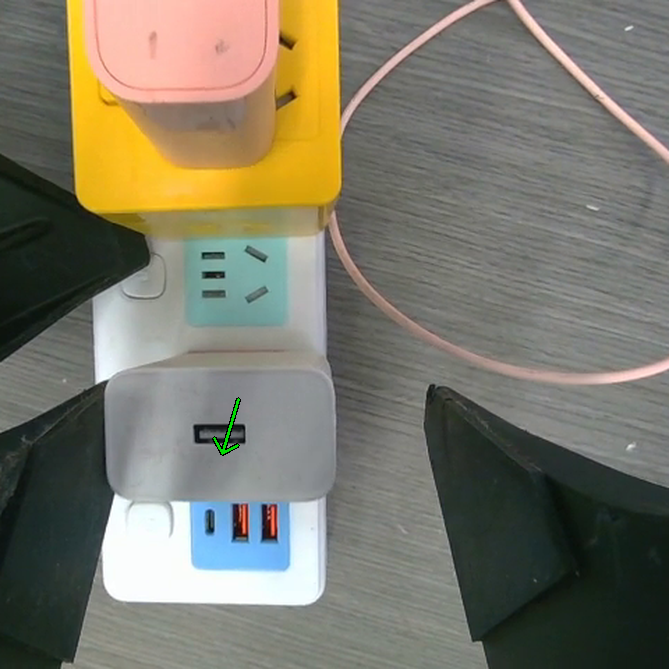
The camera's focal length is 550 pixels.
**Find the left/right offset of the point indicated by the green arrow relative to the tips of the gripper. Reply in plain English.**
From here, 11 millimeters left.

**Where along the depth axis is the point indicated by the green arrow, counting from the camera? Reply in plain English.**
125 millimeters, roughly.

